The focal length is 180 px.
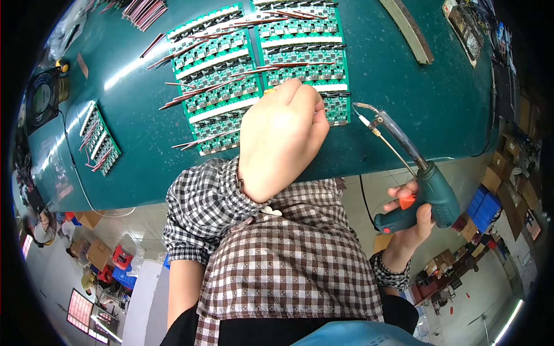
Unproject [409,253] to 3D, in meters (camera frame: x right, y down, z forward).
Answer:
(0.205, 0.126, 0.211)

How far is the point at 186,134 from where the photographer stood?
217mm

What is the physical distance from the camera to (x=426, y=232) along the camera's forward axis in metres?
0.165

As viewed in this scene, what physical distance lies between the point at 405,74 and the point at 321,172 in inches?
8.11

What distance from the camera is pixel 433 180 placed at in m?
0.143

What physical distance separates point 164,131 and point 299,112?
0.197 meters

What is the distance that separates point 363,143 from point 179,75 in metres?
0.270

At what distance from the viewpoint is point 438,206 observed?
14.5cm

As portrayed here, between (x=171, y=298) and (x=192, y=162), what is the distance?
0.205m

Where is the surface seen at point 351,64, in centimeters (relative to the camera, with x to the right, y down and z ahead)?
(8.8, -14.2, 18.1)

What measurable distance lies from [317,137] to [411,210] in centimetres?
16.7

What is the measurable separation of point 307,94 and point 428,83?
0.228 metres

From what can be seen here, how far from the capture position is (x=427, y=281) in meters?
2.106

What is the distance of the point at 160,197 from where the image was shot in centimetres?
28.4

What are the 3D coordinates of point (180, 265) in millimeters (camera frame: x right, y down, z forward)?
(-148, 131, 202)

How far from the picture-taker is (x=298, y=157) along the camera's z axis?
165 mm

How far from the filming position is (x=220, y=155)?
0.237 meters

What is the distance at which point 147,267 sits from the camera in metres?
1.306
